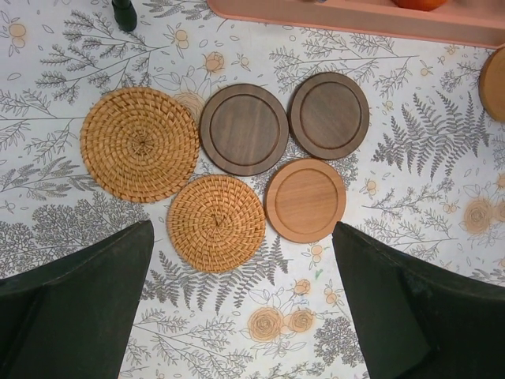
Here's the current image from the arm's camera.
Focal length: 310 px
Operator: Which side of the image should the pink tray seen at (474, 23) move toward to become horizontally centred?
Robot: Left
Operator: What horizontal direction, left or right, takes the pink tray seen at (474, 23) to the tan wooden coaster seen at (305, 193) in this picture?
Robot: Left
Operator: The tan wooden coaster seen at (305, 193) stays where it is. Does the dark brown coaster seen at (245, 129) need to move up or down in the image to get there?
Robot: Down
Operator: which way does the dark brown coaster seen at (245, 129) need to move to get to the pink tray seen at (474, 23)? left or right?
Robot: Right
Operator: Toward the tan wooden coaster seen at (305, 193) in the image: is the pink tray seen at (474, 23) moved up or down?
Robot: Down
